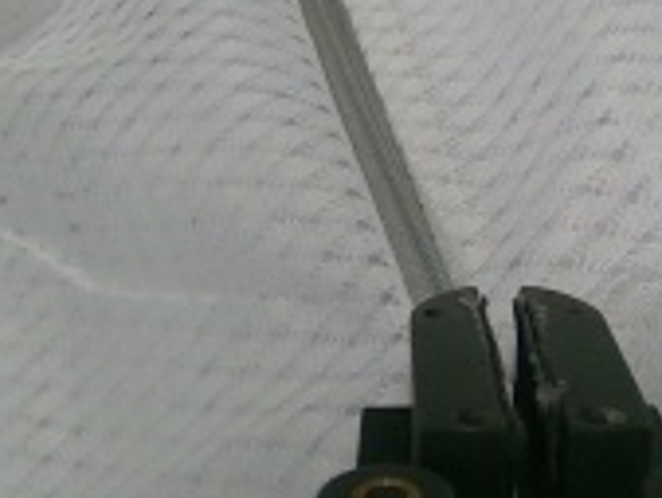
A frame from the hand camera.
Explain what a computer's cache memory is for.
It keeps frequently used data close to the processor so it can be accessed faster.

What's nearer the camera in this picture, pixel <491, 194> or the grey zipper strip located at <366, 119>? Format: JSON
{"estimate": "pixel <491, 194>"}

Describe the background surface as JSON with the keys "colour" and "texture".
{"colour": "white", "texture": "patterned with small dark marks"}

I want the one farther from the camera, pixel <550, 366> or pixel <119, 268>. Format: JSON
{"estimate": "pixel <119, 268>"}

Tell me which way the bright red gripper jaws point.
The jaws are black, not red, and point up the image.

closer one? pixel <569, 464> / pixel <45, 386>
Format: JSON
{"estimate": "pixel <569, 464>"}

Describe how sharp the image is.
The image is soft and blurry, with little fine detail.

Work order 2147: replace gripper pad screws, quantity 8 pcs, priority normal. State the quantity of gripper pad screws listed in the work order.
8 pcs

